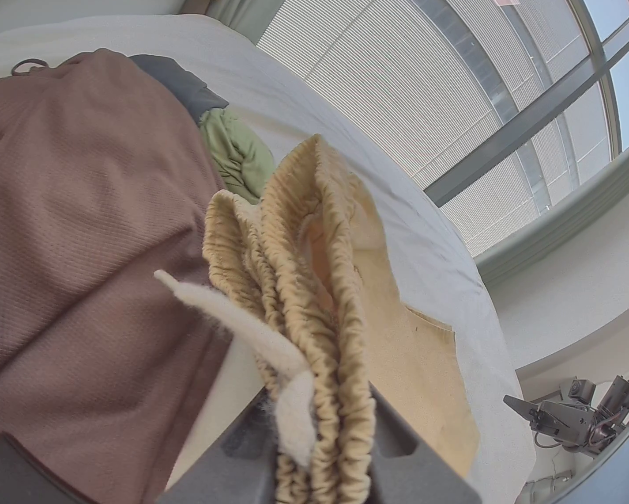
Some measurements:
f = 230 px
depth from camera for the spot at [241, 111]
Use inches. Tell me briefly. The camera is separated from the spot at [241, 111] by 13.3 in.
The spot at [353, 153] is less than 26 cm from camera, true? No
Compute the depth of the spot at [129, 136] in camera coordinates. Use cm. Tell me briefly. The spot at [129, 136] appears at a camera distance of 12.2 cm.
